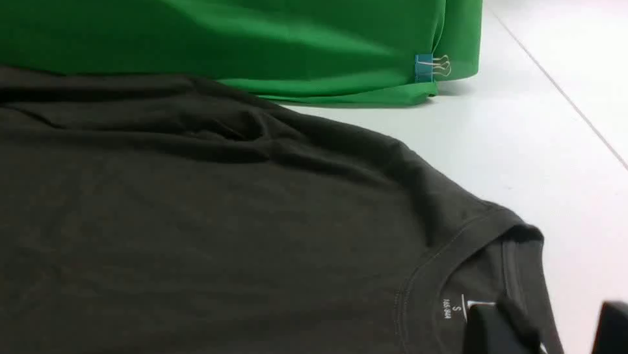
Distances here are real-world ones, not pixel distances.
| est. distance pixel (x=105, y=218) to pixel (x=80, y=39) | 30.4 centimetres |
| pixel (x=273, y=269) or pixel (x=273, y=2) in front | Pixel (x=273, y=269) |
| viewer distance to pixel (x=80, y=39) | 67.1 centimetres |
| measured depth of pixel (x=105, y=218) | 45.1 centimetres |
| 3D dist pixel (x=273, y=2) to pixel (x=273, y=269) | 34.2 centimetres |
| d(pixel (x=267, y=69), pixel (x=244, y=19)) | 5.9 centimetres |
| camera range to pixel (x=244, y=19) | 64.5 centimetres |
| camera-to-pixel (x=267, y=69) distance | 67.1 centimetres |
